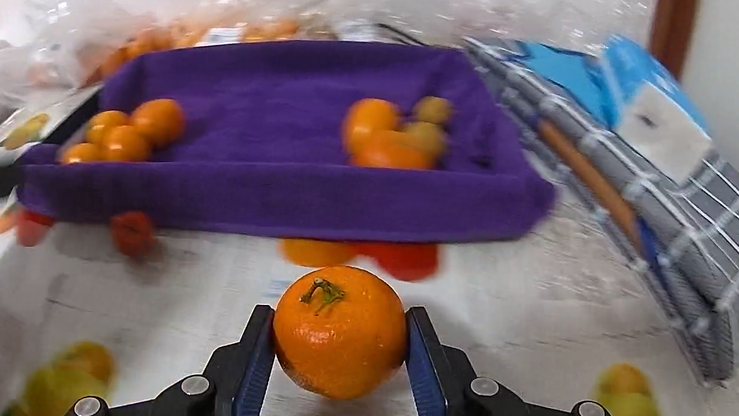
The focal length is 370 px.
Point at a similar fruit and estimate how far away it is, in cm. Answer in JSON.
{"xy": [338, 321], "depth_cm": 9.8}
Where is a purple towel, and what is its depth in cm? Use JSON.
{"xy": [241, 104], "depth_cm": 28.9}
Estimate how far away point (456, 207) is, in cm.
17.2
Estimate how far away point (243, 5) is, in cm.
39.9
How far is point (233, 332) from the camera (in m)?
0.149
